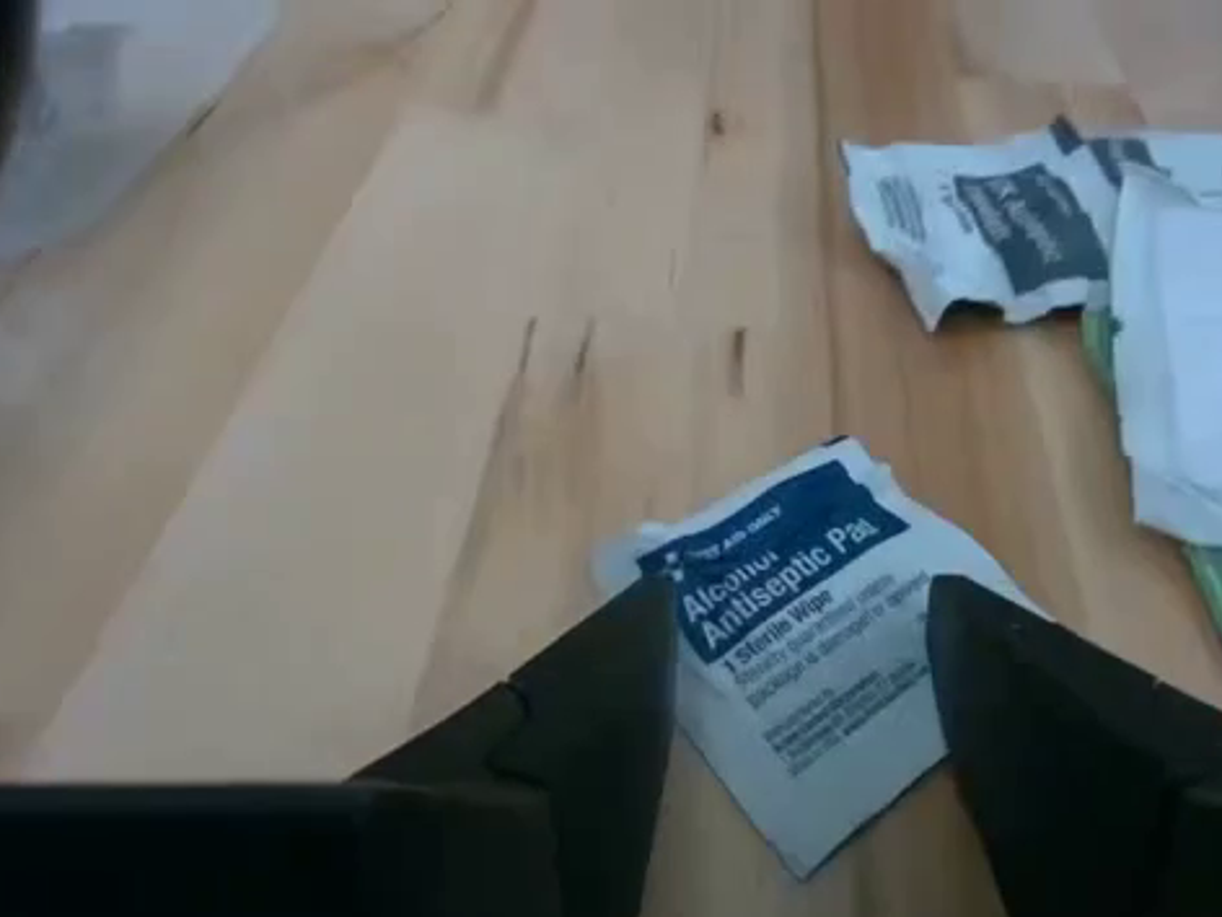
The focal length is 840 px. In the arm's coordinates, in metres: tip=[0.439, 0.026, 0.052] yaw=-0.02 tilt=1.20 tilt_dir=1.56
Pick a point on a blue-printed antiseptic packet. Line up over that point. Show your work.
Blue-printed antiseptic packet: at (788, 635)
Where the gripper would land: (807, 637)
Gap right in the picture: about -0.003 m
Gap up in the picture: about 0.001 m
Picture right, in the arm's axes = (cos(yaw), sin(yaw)) = (cos(-0.02), sin(-0.02)) = (1.000, -0.020)
Picture up, in the arm's axes = (-sin(yaw), cos(yaw)) = (0.020, 1.000)
Move = gap right * picture right + gap up * picture up = -0.003 * (1.000, -0.020) + 0.001 * (0.020, 1.000) = (-0.003, 0.001) m
Target = tip + move = (0.439, 0.026) + (-0.003, 0.001) = (0.436, 0.027) m
Distance to move = sqrt((-0.003)^2 + 0.001^2) = 0.003 m
Lined up already (within 0.02 m)? 0.003 < 0.02, so yes
